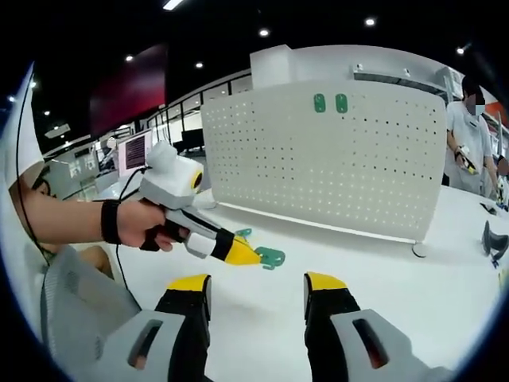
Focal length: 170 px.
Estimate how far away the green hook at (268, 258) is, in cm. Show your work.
Actual size: about 3.4 cm
Endpoints: (260, 258), (285, 258)
Size in the image = 285 - 260 = 25 px
Depth = focal length * actual size / size in the image = 170 * 3.4 / 25 = 23.1 cm
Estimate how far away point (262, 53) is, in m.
2.125
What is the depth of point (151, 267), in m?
0.318
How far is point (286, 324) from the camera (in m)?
0.197
